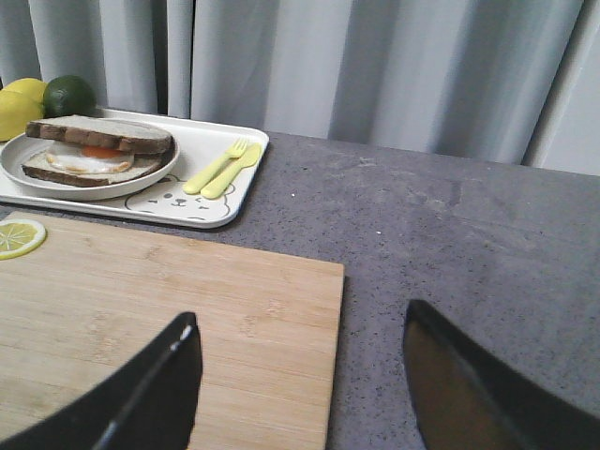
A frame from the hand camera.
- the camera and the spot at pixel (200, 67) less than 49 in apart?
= Yes
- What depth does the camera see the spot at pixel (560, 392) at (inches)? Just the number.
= 13.6
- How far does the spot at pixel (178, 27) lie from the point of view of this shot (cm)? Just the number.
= 67.5
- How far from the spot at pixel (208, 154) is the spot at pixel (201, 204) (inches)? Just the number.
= 5.4
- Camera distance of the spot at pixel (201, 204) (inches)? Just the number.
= 20.5
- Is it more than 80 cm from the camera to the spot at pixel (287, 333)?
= No
